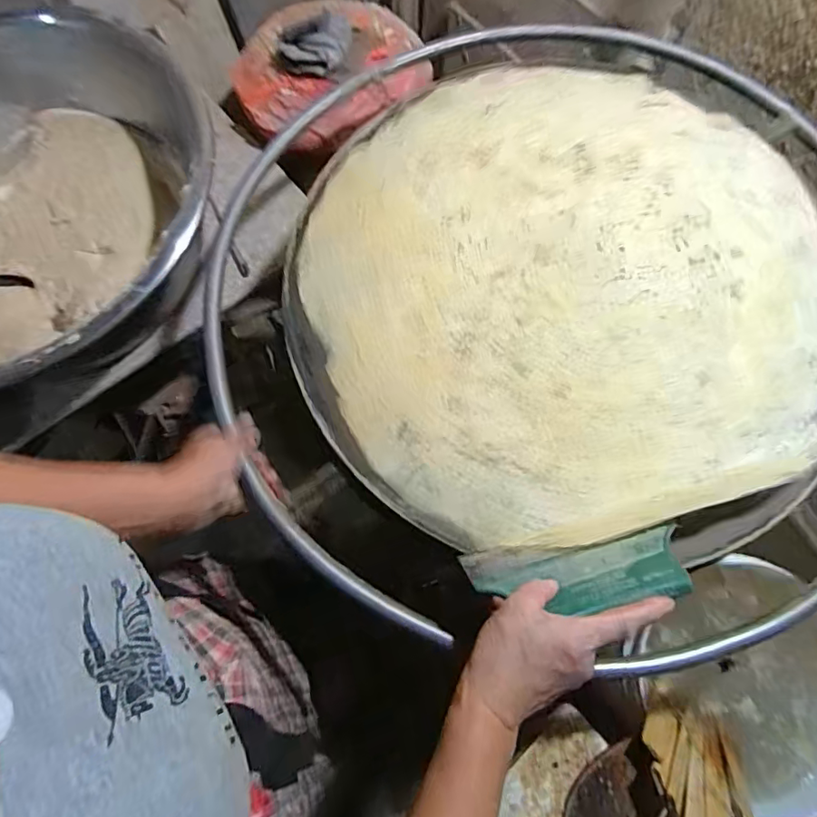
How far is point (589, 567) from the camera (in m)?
0.43
